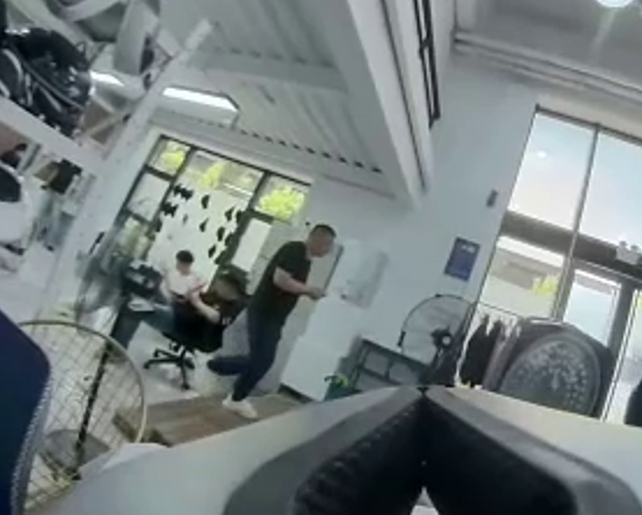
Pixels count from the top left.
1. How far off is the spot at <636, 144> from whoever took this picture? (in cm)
342.2 cm
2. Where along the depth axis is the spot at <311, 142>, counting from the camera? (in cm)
429.2 cm
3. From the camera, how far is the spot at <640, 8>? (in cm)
225.9 cm
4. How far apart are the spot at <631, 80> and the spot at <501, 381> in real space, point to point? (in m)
5.085 m
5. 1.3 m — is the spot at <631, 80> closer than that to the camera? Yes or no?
No
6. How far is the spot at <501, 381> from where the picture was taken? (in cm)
52.7 cm
